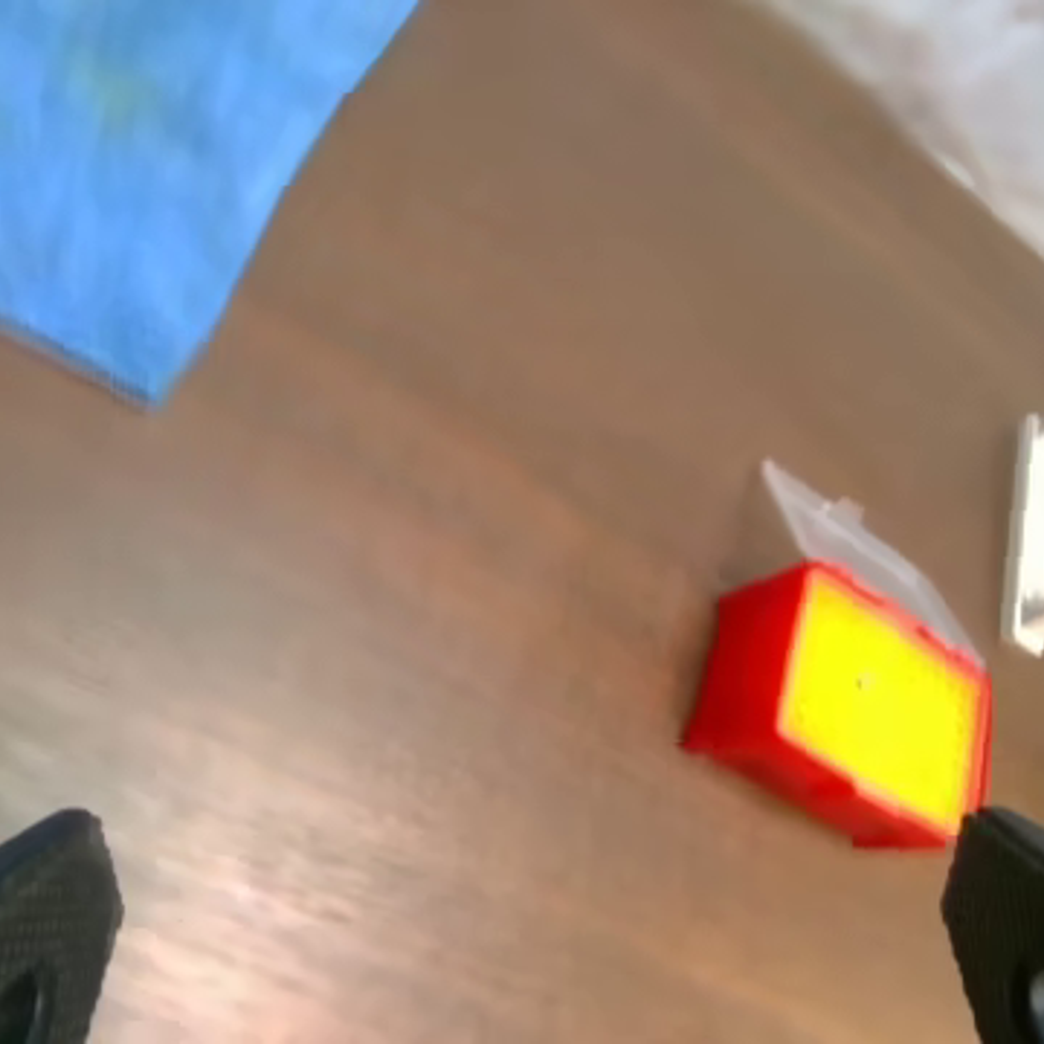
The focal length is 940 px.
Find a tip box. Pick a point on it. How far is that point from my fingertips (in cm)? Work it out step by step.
Where the fingertips would meet: at (511, 874), depth: about 9.6 cm
Tip box: at (848, 706), depth: about 39.3 cm
Forward = object depth - fingertip depth = 39.3 - 9.6 = 29.7 cm
Right of the fingertips: about 14.2 cm
Down from the fingertips: about 4.0 cm
Total distance = sqrt(forward^2 + right^2 + down^2) = sqrt(29.7^2 + 14.2^2 + 4.0^2) = 33.2 cm
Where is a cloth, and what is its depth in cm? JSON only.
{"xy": [10, 146], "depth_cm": 33.8}
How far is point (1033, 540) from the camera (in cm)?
58.3
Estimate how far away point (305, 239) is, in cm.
39.3
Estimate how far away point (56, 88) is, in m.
0.353
